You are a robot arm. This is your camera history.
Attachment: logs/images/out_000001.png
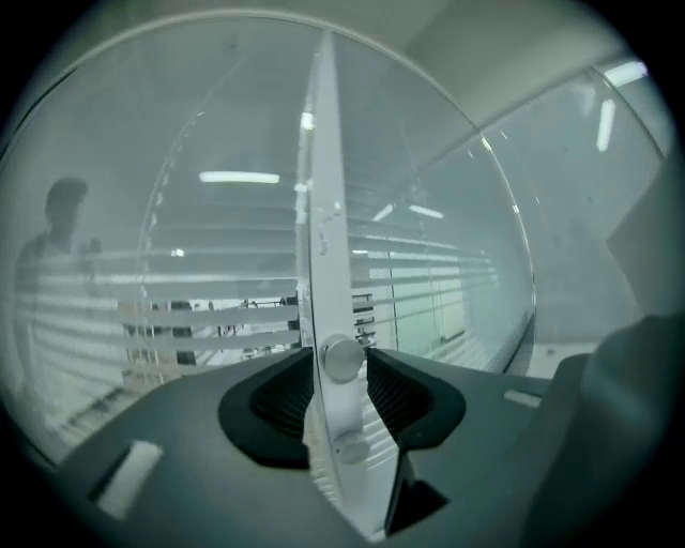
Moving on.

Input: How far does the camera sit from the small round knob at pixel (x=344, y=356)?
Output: 4.1 inches
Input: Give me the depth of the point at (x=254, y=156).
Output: 4.9 inches
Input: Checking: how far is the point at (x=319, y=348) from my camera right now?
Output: 4.7 inches
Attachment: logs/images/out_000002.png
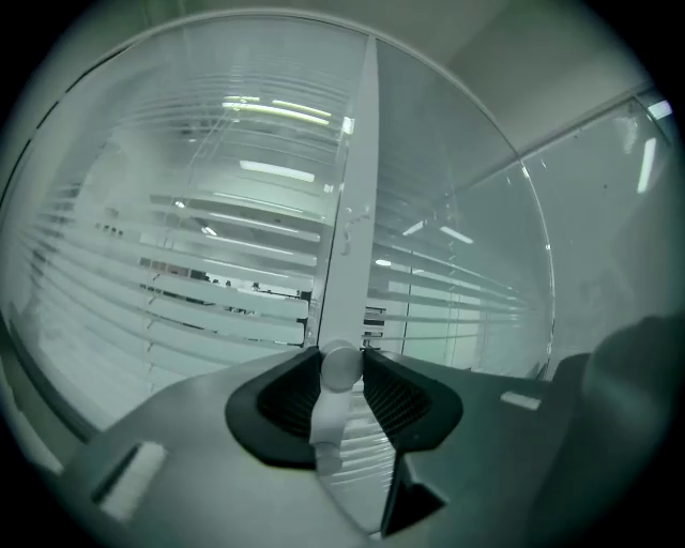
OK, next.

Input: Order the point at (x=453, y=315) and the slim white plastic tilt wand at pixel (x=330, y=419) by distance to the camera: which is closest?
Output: the slim white plastic tilt wand at pixel (x=330, y=419)
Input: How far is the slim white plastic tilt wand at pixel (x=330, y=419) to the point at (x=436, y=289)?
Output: 7.2 inches
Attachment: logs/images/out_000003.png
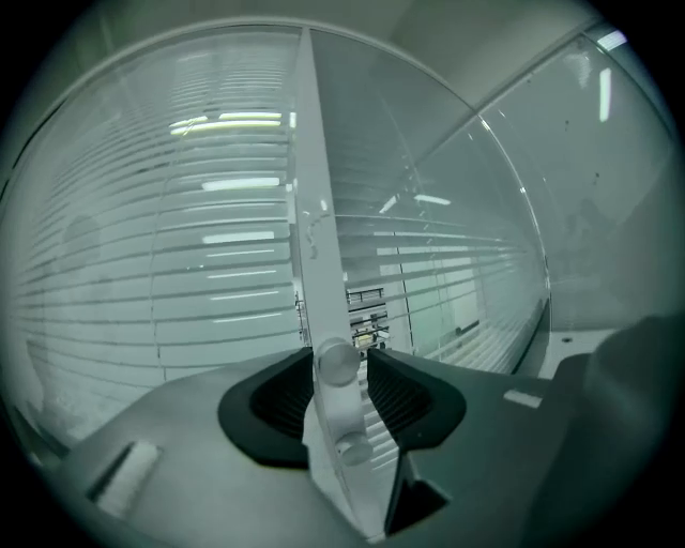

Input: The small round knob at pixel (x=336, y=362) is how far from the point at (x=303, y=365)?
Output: 1.3 inches
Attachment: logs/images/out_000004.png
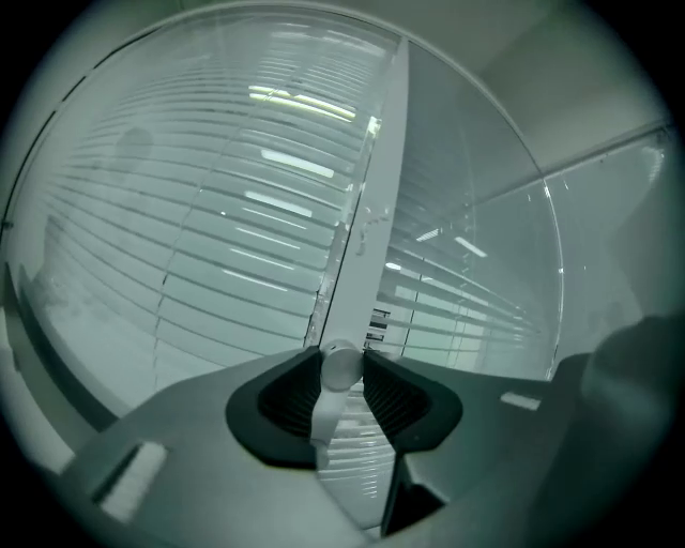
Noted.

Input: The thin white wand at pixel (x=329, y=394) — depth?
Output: 4.3 inches
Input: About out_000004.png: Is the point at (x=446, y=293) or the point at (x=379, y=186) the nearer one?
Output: the point at (x=379, y=186)
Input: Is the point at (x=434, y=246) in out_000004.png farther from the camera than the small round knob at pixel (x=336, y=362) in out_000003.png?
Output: yes
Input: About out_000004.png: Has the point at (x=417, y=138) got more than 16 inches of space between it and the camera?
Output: no
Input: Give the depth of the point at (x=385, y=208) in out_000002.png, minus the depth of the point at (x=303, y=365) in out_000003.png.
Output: 3.8 inches
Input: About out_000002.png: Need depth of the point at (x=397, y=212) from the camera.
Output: 7.2 inches
